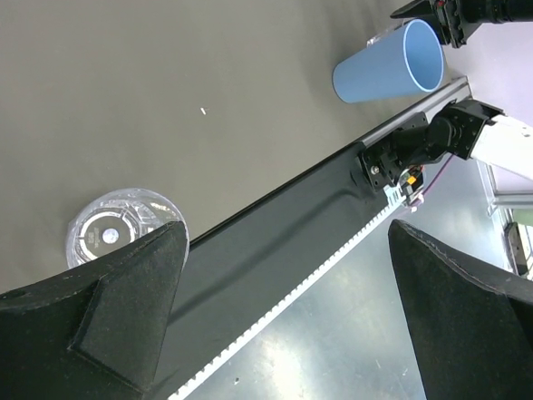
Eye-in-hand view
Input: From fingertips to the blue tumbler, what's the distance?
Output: 13.1 inches
